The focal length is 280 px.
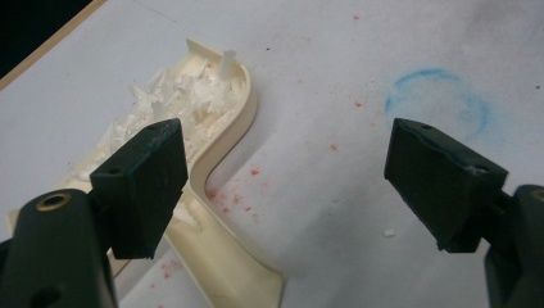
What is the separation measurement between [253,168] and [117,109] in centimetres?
14.6

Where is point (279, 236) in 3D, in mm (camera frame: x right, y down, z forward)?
(3, 40, 136)

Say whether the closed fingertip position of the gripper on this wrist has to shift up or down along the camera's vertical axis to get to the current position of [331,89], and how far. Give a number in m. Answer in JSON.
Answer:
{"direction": "up", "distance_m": 0.035}

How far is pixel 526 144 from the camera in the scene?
119 millimetres

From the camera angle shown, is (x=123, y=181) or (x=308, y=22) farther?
(x=308, y=22)

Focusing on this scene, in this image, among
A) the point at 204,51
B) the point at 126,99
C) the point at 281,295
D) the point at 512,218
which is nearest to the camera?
the point at 512,218

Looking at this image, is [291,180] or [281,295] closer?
[281,295]

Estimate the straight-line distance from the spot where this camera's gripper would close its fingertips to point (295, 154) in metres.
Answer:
0.048

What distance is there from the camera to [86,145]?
222mm

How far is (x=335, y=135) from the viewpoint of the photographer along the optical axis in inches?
5.99

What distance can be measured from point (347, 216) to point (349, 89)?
7.5 cm

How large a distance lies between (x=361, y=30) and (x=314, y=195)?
11.6 cm

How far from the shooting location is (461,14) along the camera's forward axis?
16.1 centimetres

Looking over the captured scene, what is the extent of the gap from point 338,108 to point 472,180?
0.099 metres

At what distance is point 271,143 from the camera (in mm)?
164

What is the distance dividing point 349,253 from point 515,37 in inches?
5.54

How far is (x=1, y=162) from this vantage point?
0.829 ft

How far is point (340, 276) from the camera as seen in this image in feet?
0.391

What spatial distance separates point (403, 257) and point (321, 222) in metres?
0.037

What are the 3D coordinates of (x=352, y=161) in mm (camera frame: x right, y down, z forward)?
(41, 3, 142)

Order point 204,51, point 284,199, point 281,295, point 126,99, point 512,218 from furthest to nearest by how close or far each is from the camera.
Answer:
1. point 126,99
2. point 204,51
3. point 284,199
4. point 281,295
5. point 512,218

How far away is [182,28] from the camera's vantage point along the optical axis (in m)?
0.256

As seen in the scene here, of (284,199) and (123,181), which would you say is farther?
(284,199)

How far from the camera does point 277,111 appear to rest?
173 millimetres

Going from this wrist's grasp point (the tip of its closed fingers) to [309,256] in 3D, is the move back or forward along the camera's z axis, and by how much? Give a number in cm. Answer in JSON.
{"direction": "forward", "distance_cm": 2.0}

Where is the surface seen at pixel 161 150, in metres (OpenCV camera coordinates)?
(-0.035, -0.001, 0.086)

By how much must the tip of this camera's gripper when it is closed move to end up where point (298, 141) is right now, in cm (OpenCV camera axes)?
(1.0, -0.2, 5.0)
